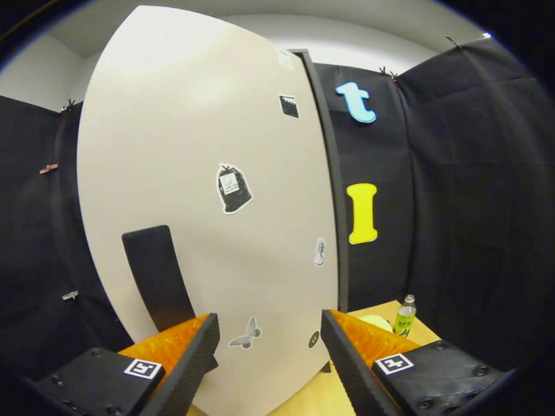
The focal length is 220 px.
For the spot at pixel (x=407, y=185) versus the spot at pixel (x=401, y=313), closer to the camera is the spot at pixel (x=401, y=313).
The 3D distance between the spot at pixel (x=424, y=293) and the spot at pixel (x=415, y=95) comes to 1.196 metres.
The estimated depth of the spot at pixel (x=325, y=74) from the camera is 0.917 metres.
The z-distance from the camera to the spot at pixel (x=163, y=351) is 0.079 metres.
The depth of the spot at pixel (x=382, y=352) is 0.075 metres.
